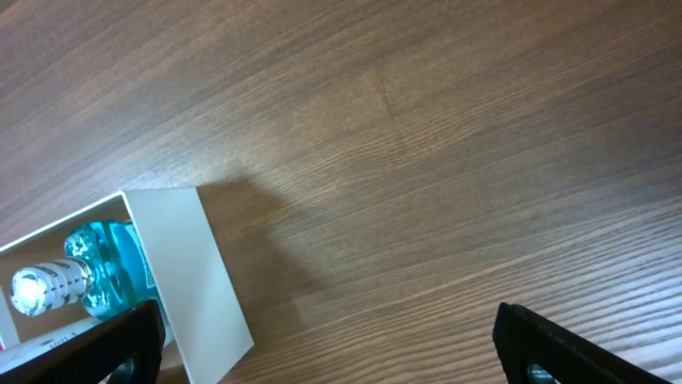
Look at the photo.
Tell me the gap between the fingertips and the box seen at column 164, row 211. 0.277 meters
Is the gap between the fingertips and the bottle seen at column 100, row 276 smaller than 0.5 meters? yes
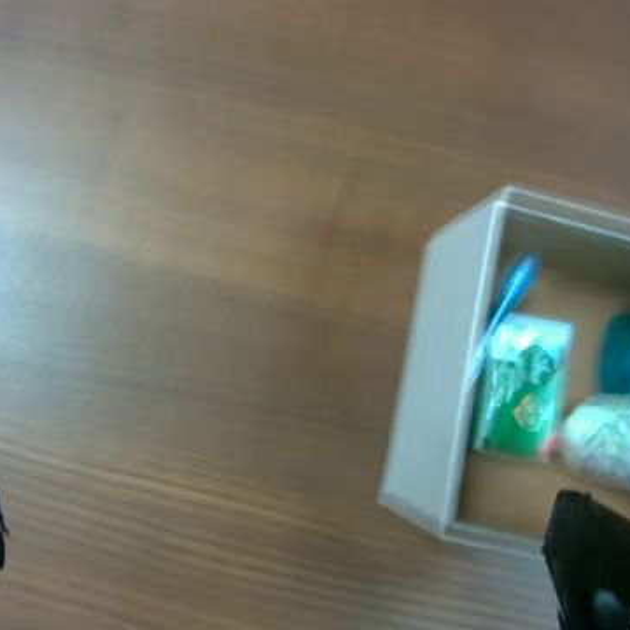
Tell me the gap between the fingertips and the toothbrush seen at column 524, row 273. 0.365 meters
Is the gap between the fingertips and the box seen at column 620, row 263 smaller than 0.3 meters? no
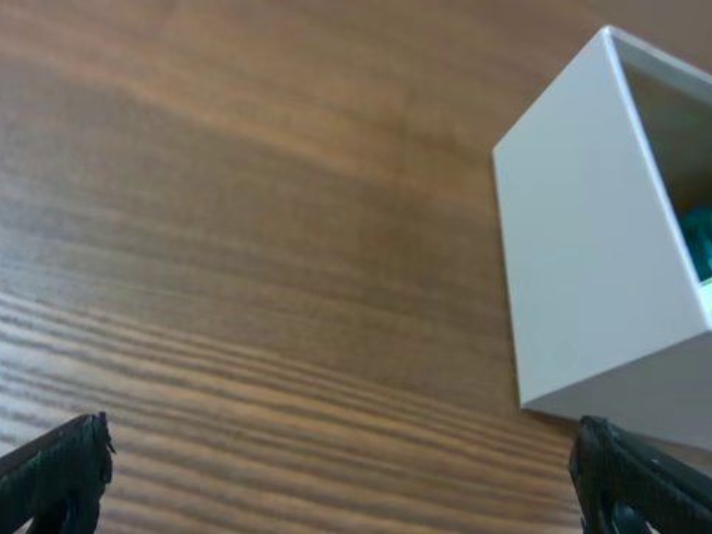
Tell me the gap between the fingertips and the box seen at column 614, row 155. 0.199 meters
